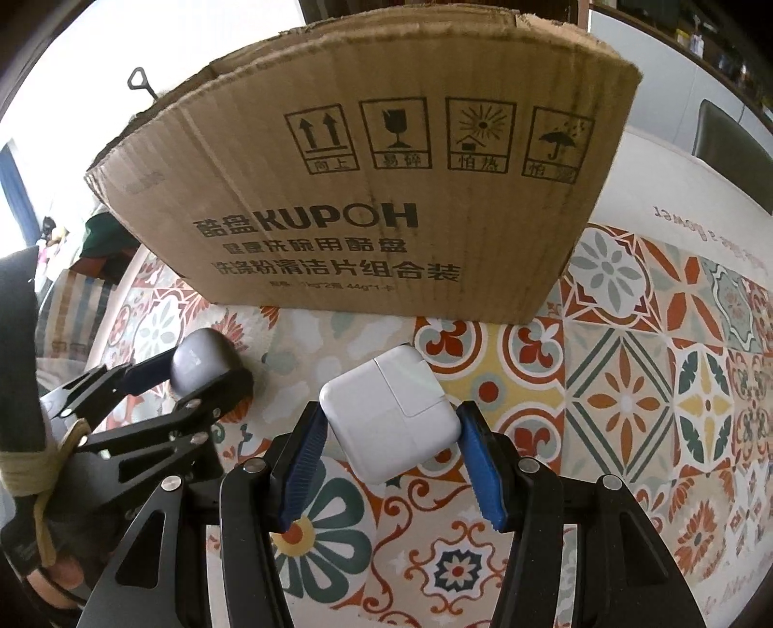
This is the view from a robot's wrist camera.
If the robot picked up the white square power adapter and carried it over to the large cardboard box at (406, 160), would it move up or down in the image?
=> up
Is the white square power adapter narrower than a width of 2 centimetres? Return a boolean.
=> false
